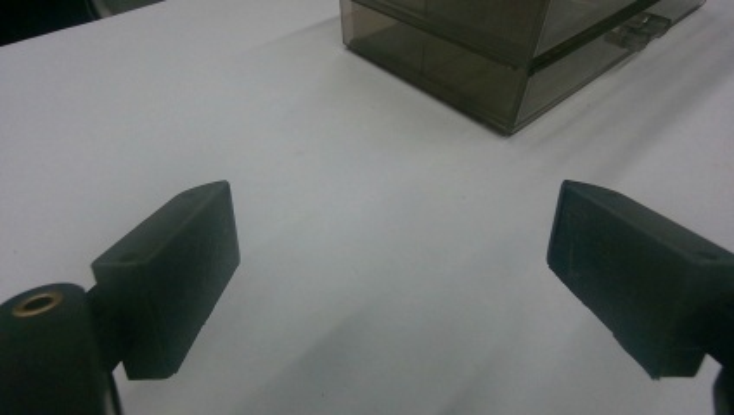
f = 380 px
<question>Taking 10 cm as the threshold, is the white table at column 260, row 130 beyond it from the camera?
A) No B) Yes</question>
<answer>B)</answer>
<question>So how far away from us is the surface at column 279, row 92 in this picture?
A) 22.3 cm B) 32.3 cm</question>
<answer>A)</answer>
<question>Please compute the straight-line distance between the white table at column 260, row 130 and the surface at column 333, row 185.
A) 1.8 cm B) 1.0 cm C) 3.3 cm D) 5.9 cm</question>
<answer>D)</answer>
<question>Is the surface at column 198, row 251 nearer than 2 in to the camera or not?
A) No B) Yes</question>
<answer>A)</answer>
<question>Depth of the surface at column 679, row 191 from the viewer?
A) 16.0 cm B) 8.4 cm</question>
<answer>A)</answer>
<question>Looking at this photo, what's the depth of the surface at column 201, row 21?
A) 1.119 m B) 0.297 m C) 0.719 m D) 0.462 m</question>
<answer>B)</answer>
